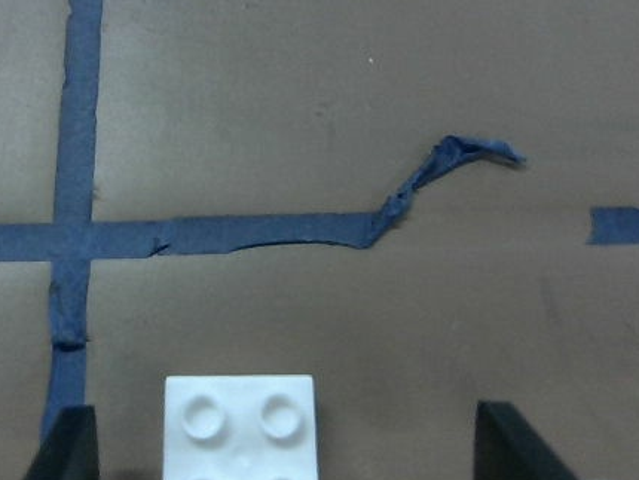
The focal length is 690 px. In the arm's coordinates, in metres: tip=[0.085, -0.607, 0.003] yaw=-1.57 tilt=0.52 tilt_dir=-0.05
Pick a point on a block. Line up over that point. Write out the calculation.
Block: at (239, 459)
Where the gripper would land: (282, 427)
Error right in the picture ≈ -0.010 m
Error up in the picture ≈ -0.007 m
Picture right, in the arm's axes = (cos(yaw), sin(yaw)) = (cos(-1.57), sin(-1.57)) = (0.001, -1.000)
Picture up, in the arm's axes = (-sin(yaw), cos(yaw)) = (1.000, 0.001)
Move = error right × picture right + error up × picture up = -0.010 × (0.001, -1.000) + (-0.007) × (1.000, 0.001) = (-0.007, 0.010) m
Target = tip + move = (0.085, -0.607) + (-0.007, 0.010) = (0.078, -0.597) m
Length of the move = √((-0.007)² + 0.010²) = 0.012 m
Lined up to begin with (within 0.02 m)? 0.012 < 0.02, so yes
